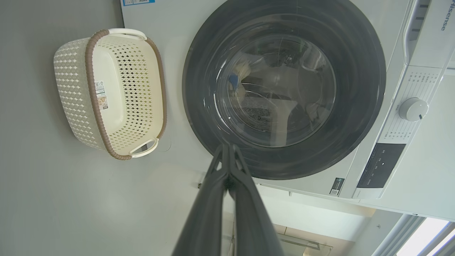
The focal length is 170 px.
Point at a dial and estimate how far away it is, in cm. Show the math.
Location: (412, 109)
Edges: (407, 120), (418, 98)
Size in the image = sqrt((418 - 407)^2 + (120 - 98)^2) = 25 px
Real size: about 5.3 cm
Depth = focal length * real size / size in the image = 170 * 5.3 / 25 = 36.0 cm
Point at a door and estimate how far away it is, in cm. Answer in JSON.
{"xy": [359, 107], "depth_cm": 39.2}
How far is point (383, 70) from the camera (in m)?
0.359
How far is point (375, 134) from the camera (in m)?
0.426
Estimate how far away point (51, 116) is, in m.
0.376
